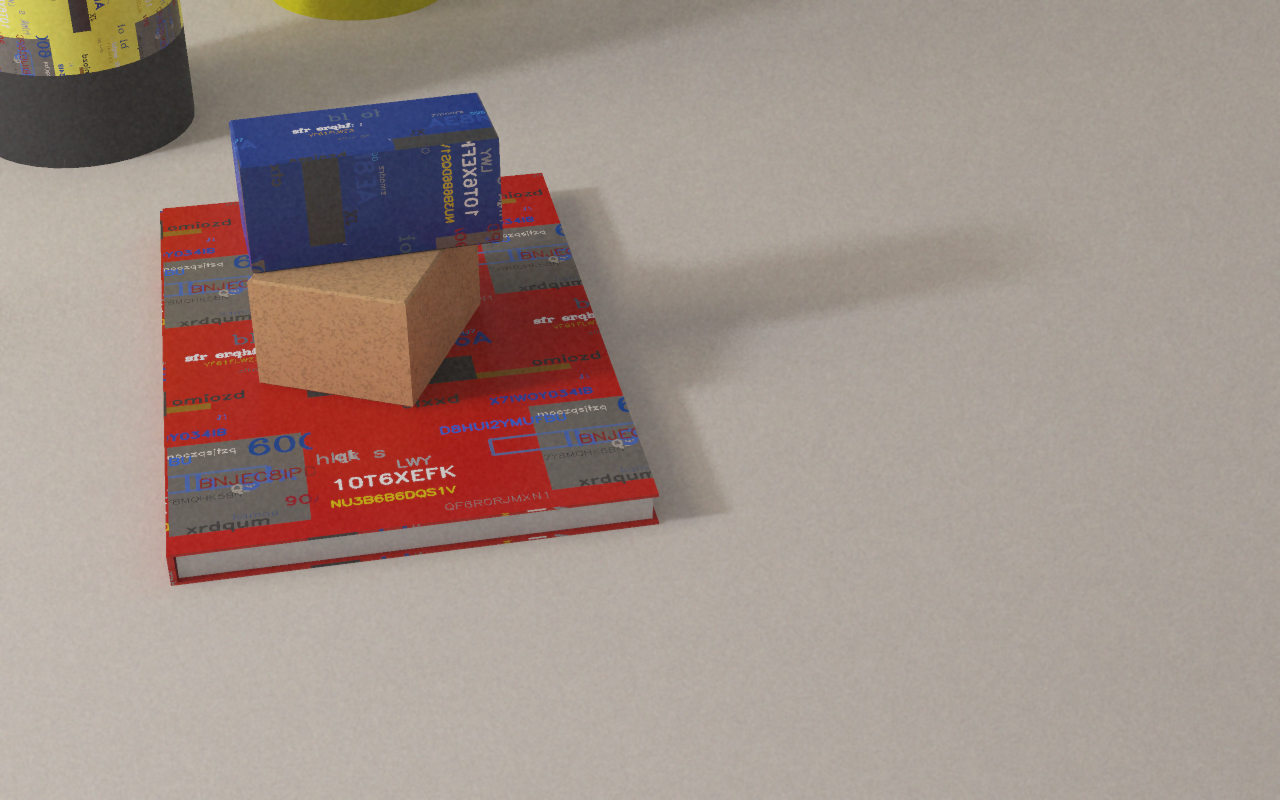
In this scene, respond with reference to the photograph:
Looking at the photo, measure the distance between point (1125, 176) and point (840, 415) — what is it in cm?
21.1

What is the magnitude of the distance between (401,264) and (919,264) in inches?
8.07

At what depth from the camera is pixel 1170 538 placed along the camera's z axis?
588 millimetres

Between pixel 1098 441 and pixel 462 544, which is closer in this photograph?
pixel 462 544

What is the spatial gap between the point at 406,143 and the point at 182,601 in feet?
0.51

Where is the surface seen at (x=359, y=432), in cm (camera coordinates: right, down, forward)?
(-8.7, 1.0, 61.3)

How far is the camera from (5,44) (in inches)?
29.78

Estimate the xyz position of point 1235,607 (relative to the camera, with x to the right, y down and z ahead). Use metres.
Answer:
(0.170, 0.059, 0.562)

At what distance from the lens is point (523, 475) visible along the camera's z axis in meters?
0.59

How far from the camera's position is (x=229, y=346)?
654 millimetres

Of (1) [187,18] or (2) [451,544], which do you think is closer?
(2) [451,544]

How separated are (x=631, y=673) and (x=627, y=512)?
6.7 cm

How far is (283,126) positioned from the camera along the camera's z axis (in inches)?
24.28

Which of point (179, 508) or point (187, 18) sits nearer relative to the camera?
point (179, 508)

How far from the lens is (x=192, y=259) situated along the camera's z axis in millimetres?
702

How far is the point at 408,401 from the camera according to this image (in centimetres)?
62.3

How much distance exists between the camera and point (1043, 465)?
0.62 metres
